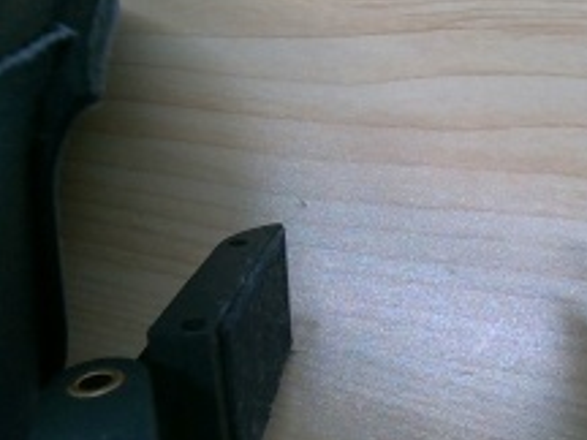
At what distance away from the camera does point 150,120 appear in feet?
0.461

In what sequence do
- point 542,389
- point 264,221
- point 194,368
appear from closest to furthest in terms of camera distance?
point 194,368 < point 542,389 < point 264,221

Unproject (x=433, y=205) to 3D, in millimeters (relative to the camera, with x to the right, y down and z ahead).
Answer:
(29, -3, 118)

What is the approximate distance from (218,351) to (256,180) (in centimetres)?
6.4

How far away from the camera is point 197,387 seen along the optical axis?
0.067 meters

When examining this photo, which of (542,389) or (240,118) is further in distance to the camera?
(240,118)

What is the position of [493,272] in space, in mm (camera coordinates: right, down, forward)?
(39, 10, 109)

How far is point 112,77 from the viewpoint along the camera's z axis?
14.9 cm

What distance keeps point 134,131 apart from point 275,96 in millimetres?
32

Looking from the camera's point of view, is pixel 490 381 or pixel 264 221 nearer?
pixel 490 381

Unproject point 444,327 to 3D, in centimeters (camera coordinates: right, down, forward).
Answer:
(2.8, 2.0, 10.5)

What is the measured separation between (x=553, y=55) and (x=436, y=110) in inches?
1.35

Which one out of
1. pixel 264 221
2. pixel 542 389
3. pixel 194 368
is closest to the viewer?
pixel 194 368

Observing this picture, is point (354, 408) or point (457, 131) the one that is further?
point (457, 131)

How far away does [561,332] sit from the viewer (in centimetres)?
10.1

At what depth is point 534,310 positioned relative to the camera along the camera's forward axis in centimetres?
10.4

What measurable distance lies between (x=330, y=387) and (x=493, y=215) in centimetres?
4.8

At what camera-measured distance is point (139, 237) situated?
0.407 feet

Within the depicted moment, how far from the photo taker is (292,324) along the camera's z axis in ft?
0.359

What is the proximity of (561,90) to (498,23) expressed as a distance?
2.6 cm

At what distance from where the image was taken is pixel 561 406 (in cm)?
9.4

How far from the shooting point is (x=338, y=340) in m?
0.106
